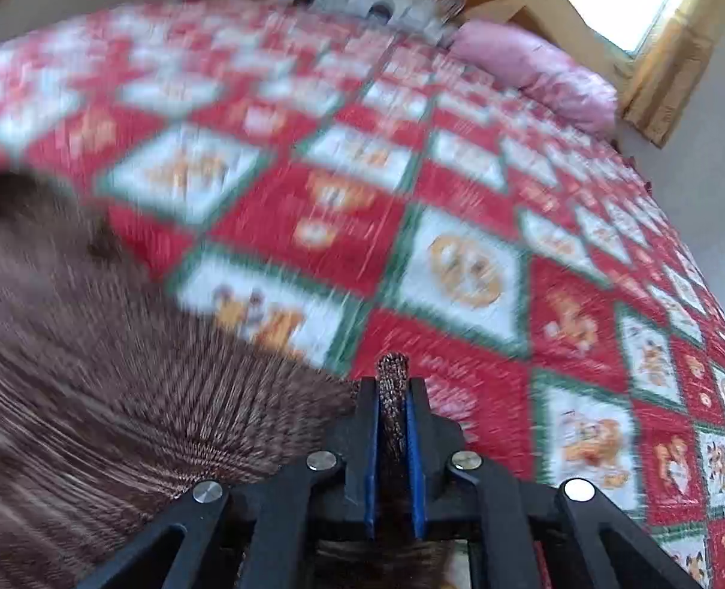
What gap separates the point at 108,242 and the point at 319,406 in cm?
11.3

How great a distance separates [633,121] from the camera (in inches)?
41.66

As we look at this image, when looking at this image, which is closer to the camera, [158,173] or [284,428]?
[284,428]

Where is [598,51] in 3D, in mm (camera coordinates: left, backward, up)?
(-879, -957, 934)

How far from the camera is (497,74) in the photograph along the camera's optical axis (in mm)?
852

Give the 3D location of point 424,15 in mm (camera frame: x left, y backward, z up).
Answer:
(-176, -889, 862)

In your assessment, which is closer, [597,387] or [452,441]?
[452,441]

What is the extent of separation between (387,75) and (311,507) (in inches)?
21.40

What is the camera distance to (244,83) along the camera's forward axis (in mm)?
306

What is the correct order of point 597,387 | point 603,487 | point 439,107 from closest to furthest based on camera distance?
point 603,487 → point 597,387 → point 439,107

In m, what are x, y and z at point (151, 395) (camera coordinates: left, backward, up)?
(0.069, -0.103, -0.032)

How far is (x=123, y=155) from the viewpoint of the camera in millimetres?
184

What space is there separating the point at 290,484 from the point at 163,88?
32.9 cm

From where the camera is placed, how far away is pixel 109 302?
0.373 ft

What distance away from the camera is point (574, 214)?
1.140 feet

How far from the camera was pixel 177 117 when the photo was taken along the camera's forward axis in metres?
0.227

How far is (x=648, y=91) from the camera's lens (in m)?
0.954

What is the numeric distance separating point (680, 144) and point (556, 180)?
57.28 inches

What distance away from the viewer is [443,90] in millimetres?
507

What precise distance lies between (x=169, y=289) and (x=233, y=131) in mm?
147

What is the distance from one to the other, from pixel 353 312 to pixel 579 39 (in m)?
1.487

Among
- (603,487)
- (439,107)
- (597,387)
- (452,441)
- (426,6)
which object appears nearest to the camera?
(452,441)

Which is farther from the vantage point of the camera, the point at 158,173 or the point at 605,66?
the point at 605,66
